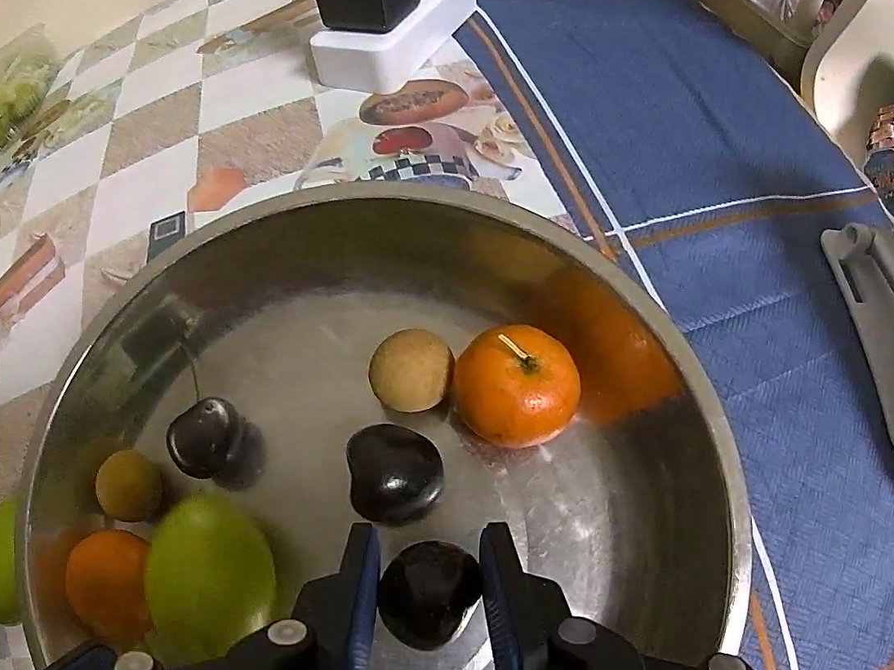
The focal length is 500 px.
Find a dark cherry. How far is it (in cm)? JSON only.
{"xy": [428, 591], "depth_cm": 10.8}
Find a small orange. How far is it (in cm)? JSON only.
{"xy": [514, 381], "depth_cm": 13.7}
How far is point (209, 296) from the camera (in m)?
0.168
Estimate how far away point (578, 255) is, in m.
0.143
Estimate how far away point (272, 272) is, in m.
0.170
